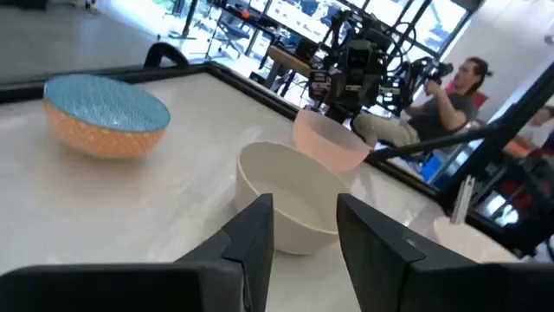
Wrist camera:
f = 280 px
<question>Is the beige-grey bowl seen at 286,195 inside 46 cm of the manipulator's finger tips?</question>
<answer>Yes</answer>
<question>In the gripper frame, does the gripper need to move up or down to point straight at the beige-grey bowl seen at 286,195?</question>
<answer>Down</answer>
